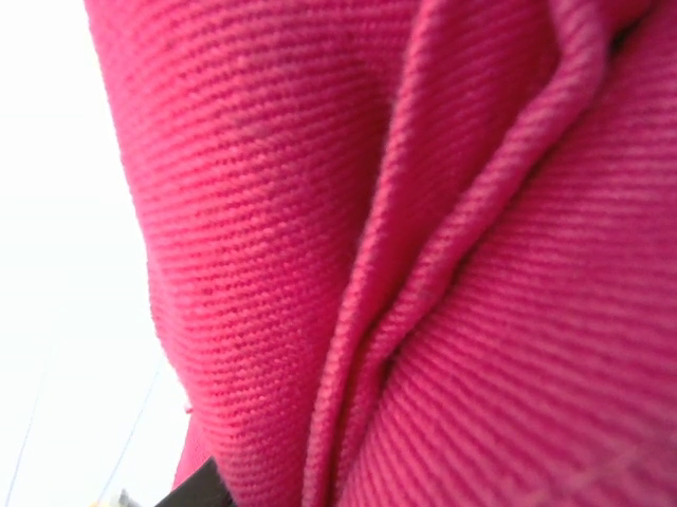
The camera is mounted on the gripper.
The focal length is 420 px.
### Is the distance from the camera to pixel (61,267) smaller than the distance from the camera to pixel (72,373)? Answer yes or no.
yes

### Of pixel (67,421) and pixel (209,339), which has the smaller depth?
pixel (209,339)

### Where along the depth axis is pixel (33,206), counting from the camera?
300 mm

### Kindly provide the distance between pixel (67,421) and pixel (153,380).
108 mm

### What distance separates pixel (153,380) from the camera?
386 mm

